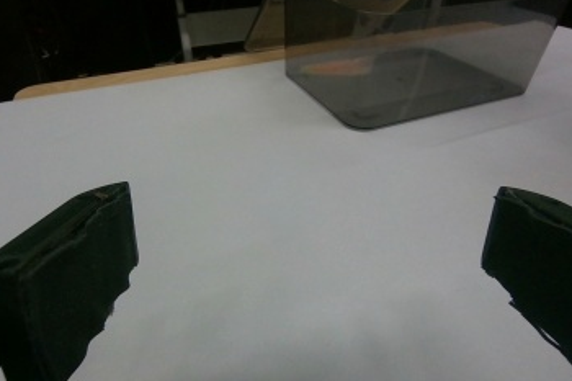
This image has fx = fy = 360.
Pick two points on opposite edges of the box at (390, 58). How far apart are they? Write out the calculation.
True size ≈ 25.3 cm
Opposite edges: (286, 58), (540, 58)
Apparent size = 540 - 286 = 254 px
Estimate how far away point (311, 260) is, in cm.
20.2
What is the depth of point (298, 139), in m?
0.304
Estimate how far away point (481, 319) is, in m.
0.173
